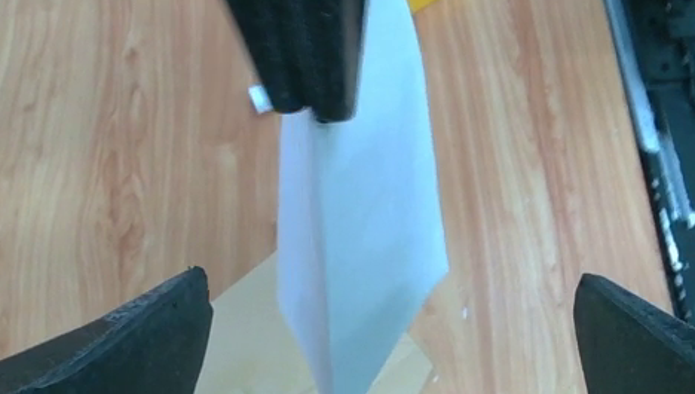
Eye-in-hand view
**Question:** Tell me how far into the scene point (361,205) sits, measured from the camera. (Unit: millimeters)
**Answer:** Depth: 138 millimeters.

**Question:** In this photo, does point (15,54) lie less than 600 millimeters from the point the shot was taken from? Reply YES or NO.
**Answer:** YES

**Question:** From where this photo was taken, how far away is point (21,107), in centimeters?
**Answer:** That's 49.6 centimeters.

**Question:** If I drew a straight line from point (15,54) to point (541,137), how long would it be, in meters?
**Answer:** Approximately 0.403 meters.

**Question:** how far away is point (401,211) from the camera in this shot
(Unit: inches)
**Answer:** I'd estimate 6.1 inches.

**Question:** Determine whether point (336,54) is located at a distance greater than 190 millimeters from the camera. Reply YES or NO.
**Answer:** NO

